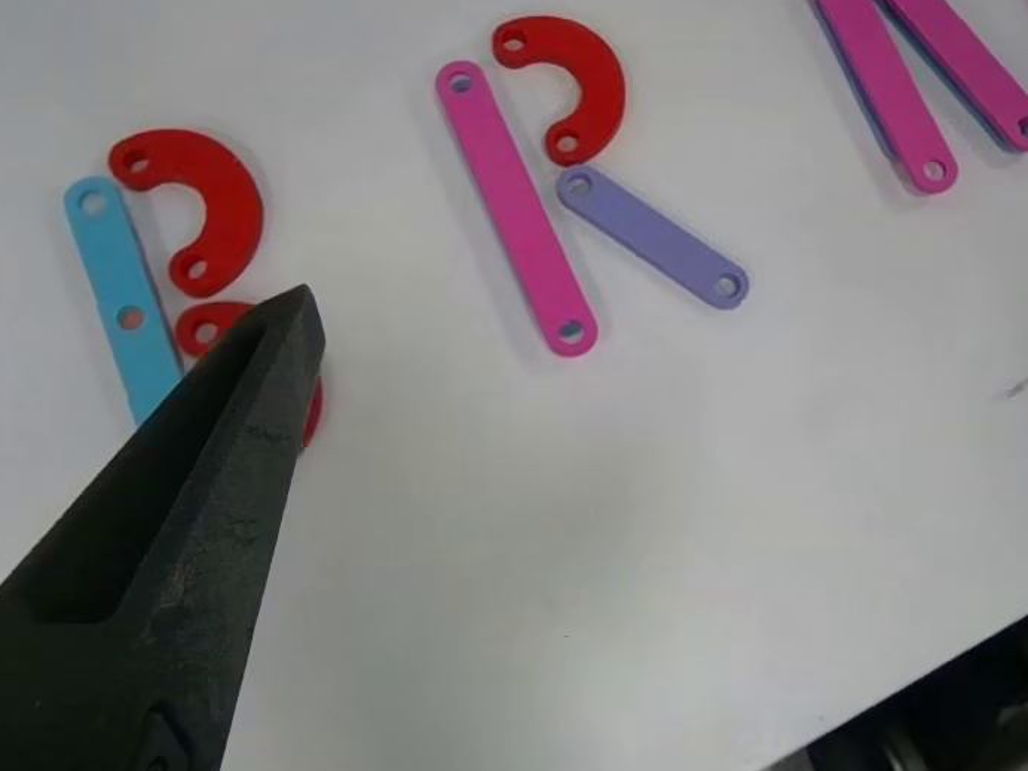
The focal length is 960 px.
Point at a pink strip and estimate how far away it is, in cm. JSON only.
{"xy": [559, 306], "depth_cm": 36.7}
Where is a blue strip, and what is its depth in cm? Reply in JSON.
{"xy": [91, 202], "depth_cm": 36.8}
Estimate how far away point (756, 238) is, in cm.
38.9
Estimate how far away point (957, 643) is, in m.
0.354
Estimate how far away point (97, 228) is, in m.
0.361
